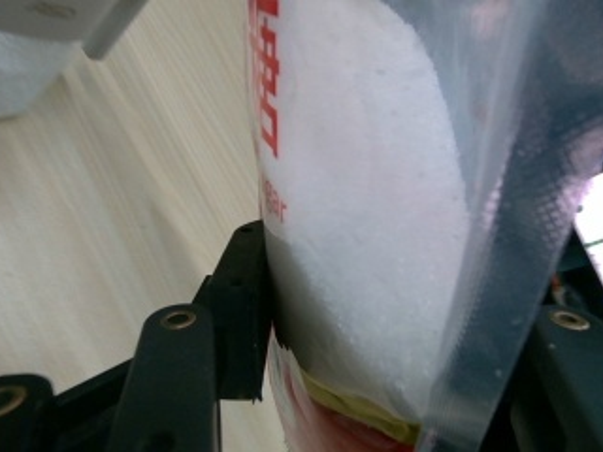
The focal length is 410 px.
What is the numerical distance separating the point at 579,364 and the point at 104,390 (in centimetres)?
7.3

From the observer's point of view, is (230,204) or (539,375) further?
(230,204)

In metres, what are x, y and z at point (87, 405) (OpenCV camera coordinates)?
(-0.033, 0.028, 0.064)

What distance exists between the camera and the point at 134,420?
51mm

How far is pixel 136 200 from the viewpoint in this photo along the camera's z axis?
26.2 cm

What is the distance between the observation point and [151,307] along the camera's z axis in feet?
0.783

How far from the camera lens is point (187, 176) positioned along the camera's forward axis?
12.12 inches

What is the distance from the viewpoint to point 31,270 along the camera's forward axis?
0.196m

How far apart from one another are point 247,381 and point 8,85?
0.627 feet

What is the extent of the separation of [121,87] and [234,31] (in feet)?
0.734

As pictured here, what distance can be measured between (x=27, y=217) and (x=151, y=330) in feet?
0.582

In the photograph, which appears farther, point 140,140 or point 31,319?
point 140,140

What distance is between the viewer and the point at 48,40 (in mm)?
171

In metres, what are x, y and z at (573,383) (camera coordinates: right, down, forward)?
(0.038, 0.022, 0.055)

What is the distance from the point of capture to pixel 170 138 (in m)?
0.310

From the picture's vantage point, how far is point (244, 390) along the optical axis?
75 millimetres

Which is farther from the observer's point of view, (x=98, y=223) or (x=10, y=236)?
(x=98, y=223)
